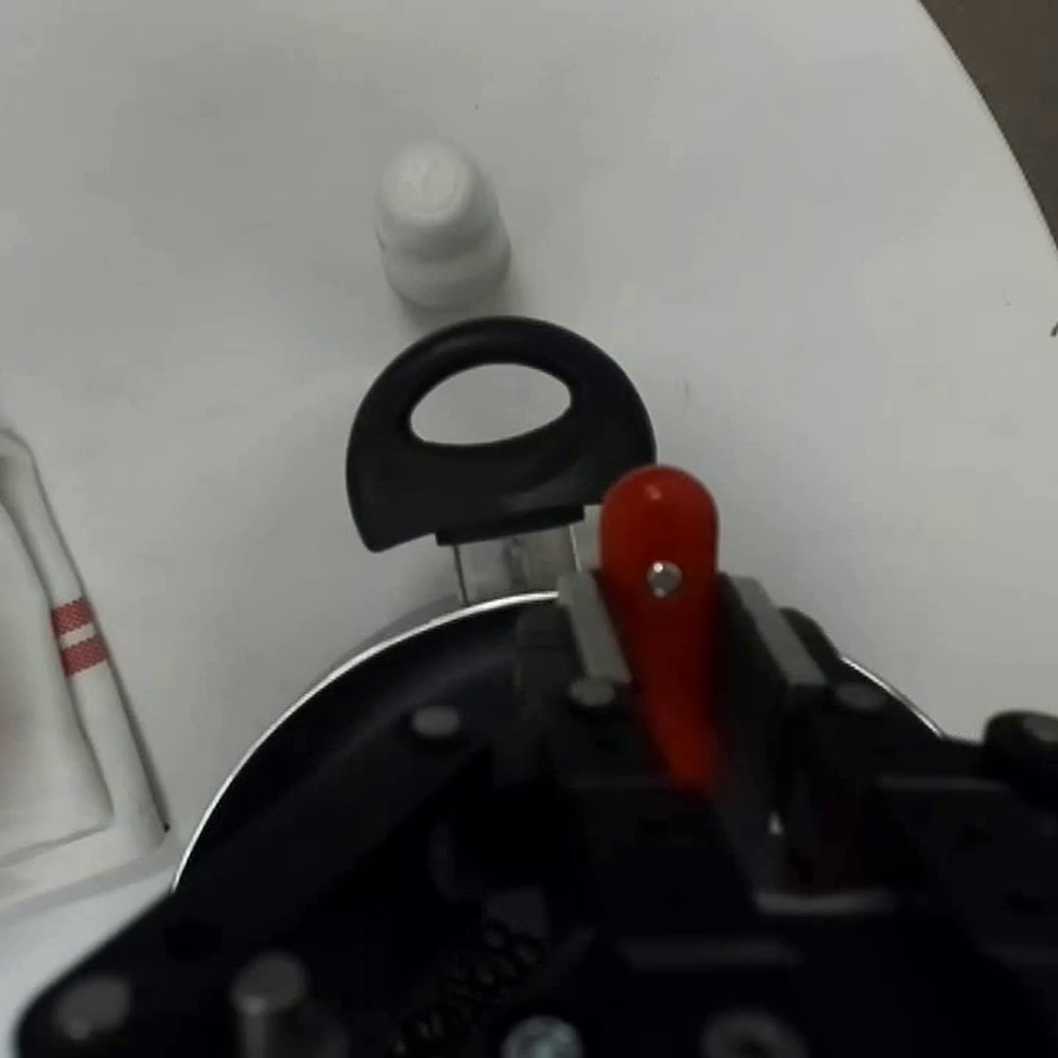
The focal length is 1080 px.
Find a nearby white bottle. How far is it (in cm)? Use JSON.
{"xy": [443, 235], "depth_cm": 32.5}
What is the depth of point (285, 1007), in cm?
8.6
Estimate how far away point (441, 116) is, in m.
0.389
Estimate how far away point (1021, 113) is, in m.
1.236
